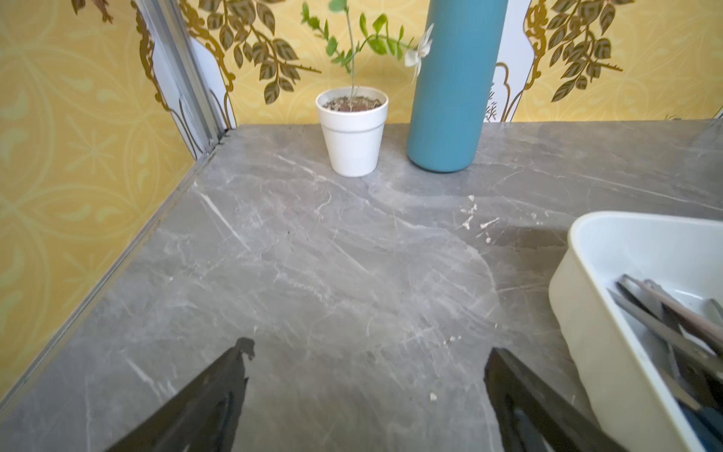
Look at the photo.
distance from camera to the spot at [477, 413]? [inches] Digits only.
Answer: 6.3
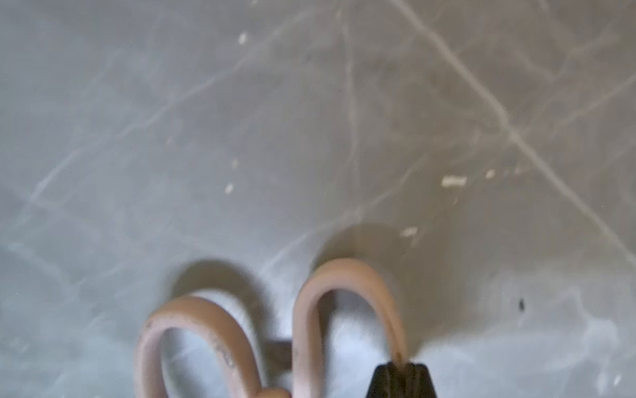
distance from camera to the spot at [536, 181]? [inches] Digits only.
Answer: 3.4
